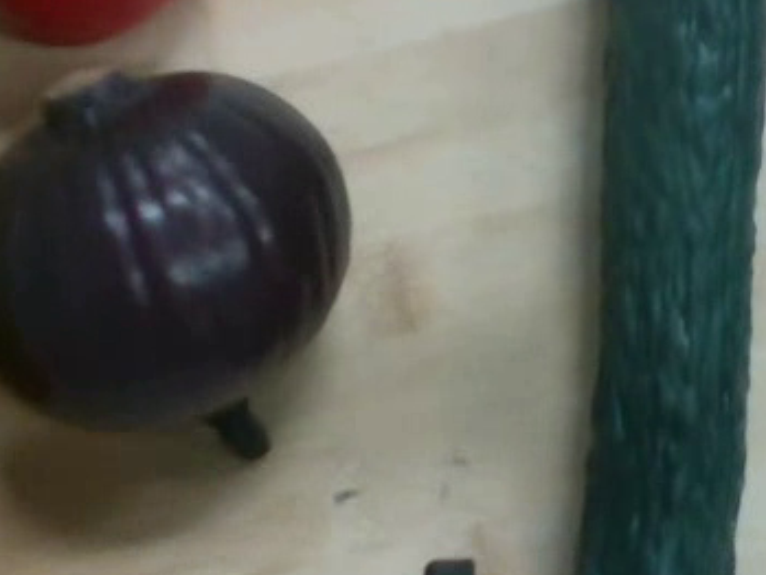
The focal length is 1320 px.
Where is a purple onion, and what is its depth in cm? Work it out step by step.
Position in the image: (148, 249)
Edges: (80, 424), (219, 75)
Apparent size = sqrt((219 - 80)^2 + (424 - 75)^2) = 376 px
True size ≈ 7.6 cm
Depth = focal length * true size / apparent size = 1320 * 7.6 / 376 = 26.7 cm
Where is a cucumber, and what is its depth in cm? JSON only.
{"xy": [674, 295], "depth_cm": 28.3}
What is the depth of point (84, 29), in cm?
30.1
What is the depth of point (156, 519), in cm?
30.8
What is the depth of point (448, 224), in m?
0.321
